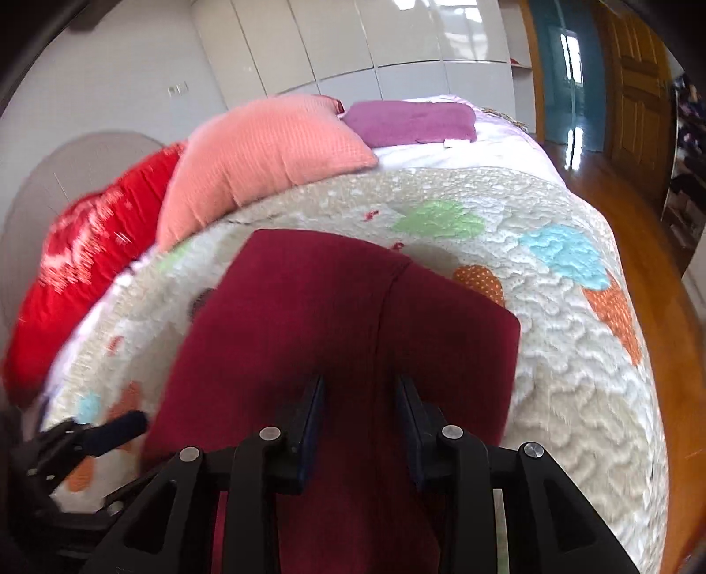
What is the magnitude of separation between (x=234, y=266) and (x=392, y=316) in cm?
12.7

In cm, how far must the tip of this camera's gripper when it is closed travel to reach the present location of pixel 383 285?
5.5

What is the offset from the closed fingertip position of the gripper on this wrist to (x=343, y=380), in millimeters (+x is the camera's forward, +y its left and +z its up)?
(-8, 6, 6)

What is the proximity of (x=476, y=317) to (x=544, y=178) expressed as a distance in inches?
13.55

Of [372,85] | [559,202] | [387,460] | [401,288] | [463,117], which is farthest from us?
[372,85]

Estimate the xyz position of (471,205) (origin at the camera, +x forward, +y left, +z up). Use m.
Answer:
(0.260, -0.126, 0.117)

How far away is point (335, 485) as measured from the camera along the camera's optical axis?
93 millimetres

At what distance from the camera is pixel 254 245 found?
0.200m

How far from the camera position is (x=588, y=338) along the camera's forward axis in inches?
5.33

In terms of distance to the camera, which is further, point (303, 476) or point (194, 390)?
point (194, 390)

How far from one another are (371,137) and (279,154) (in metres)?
0.240

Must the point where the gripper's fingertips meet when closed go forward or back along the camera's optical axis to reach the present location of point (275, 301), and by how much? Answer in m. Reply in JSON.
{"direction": "forward", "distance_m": 0.027}

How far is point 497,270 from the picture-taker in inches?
7.65

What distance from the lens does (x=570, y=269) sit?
17.6 cm

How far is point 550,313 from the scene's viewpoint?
0.158 metres

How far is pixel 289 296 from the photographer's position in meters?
0.156

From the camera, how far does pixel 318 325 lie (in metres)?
0.140

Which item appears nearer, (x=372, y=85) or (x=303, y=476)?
(x=303, y=476)

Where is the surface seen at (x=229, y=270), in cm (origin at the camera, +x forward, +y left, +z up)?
(18.8, 9.4, 3.2)

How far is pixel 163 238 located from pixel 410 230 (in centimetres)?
41.8

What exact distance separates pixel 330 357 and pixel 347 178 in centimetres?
33.7

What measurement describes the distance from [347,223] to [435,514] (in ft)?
0.930

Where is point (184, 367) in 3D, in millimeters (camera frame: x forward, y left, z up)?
(139, 102, -33)

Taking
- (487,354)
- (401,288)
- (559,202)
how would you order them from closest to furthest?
(487,354), (401,288), (559,202)

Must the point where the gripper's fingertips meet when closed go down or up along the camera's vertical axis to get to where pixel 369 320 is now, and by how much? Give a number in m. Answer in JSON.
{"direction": "up", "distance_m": 0.033}

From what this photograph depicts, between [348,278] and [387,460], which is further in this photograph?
[348,278]

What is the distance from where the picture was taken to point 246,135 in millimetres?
345
